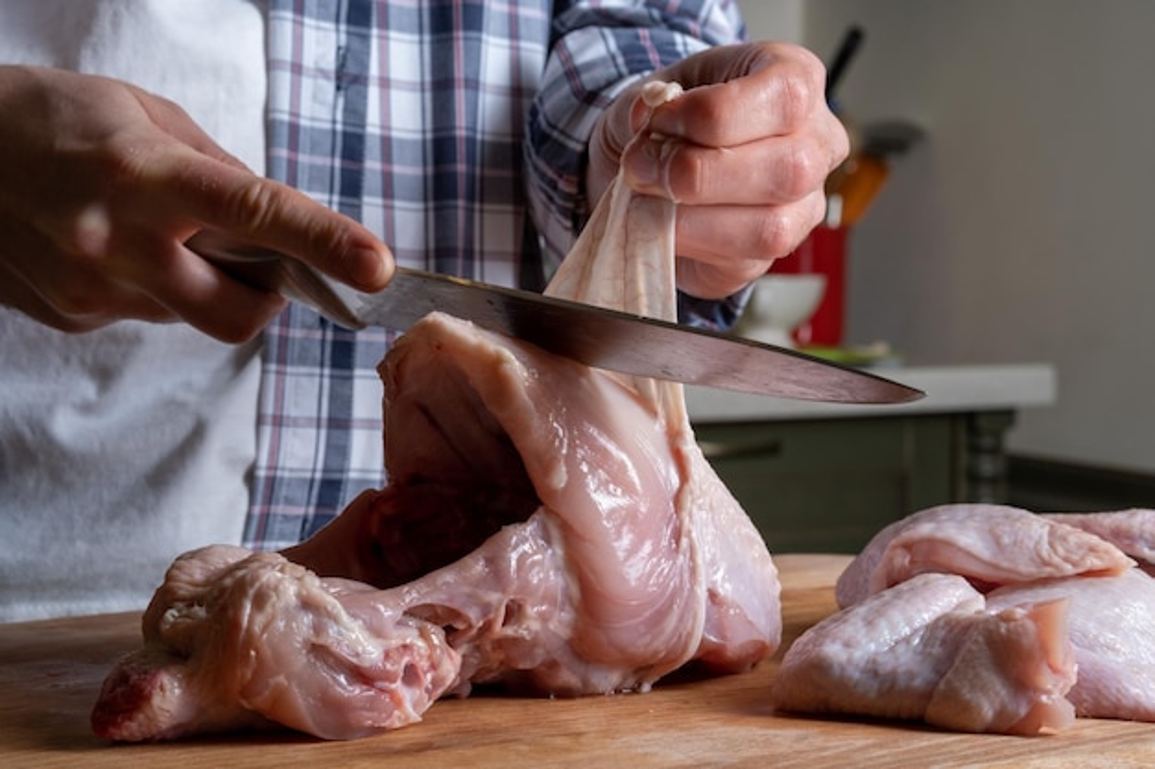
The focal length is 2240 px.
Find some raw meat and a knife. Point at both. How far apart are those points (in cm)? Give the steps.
Raw meat: at (480, 539), depth ≈ 88.6 cm
Knife: at (561, 327), depth ≈ 84.3 cm
Offset in the image plane ≈ 8.9 cm
Depth offset = 88.6 − 84.3 = 4.3 cm
Straight-line distance = √(offset in the image plane² + depth offset²) = √(8.9² + 4.3²) = 9.9 cm
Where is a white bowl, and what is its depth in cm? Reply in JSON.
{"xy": [781, 307], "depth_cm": 164.5}
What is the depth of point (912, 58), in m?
1.948
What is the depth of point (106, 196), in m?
0.826
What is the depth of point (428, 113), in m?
1.100
